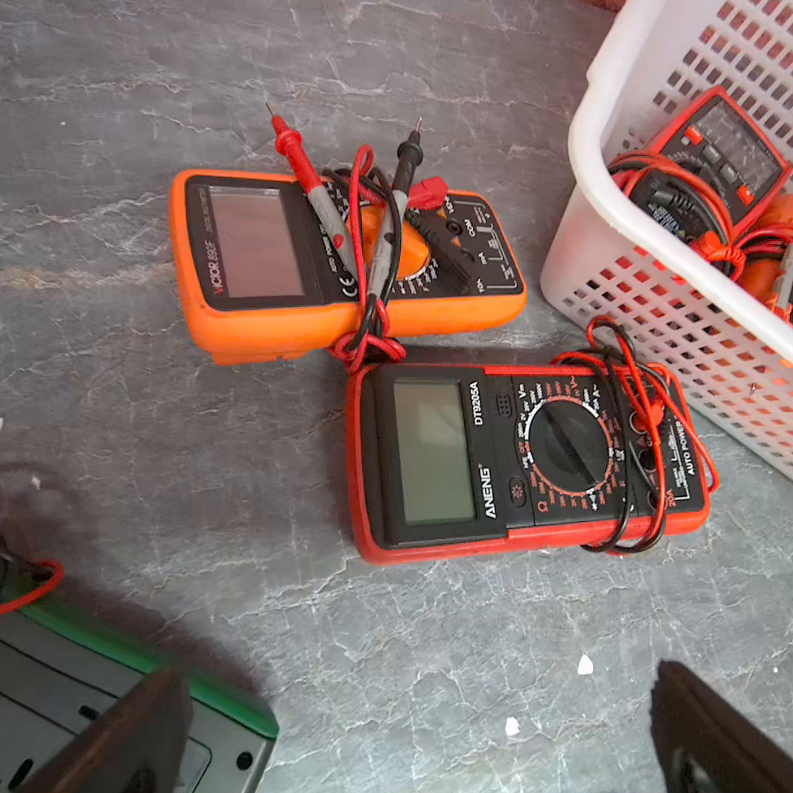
(1) Looking from the camera, where would a wedge on the red multimeter @ 485,454 stop it from drifting sideways into the orange multimeter @ 267,285, left or right?
Solution: Left.
(2) Which direction, right or left in the image, do you nudge the orange multimeter @ 267,285 to move it farther from the red multimeter @ 485,454?
Solution: Left.
(3) In a Cartesian frame with y pointing up over the image, would subtracting the y of the red multimeter @ 485,454 from the y of the orange multimeter @ 267,285 give a positive or negative number?
Solution: Positive.
